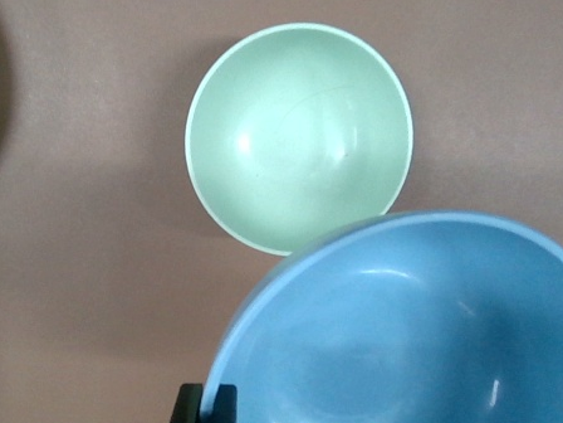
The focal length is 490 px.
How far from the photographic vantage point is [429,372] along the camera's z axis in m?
0.193

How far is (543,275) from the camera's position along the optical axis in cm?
15.6

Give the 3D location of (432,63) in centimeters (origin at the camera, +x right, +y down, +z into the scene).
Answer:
(10.3, -10.0, 35.0)

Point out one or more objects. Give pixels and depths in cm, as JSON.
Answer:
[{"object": "blue bowl", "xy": [422, 366], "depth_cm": 19.4}]

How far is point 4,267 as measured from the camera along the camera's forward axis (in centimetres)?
33.3

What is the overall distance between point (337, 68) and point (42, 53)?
19.4 cm

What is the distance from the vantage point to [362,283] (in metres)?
0.183

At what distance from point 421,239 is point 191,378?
254 mm

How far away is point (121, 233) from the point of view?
1.118 feet

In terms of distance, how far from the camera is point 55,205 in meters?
0.332

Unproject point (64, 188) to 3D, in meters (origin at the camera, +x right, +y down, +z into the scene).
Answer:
(-0.152, -0.017, 0.331)

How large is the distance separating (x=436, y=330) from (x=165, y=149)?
8.71 inches

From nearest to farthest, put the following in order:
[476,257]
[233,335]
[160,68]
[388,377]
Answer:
[233,335], [476,257], [388,377], [160,68]

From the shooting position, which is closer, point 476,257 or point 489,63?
point 476,257

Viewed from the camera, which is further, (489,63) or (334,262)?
(489,63)

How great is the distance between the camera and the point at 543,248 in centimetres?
14.5

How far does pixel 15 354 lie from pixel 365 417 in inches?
10.93

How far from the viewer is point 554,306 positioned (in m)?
0.161
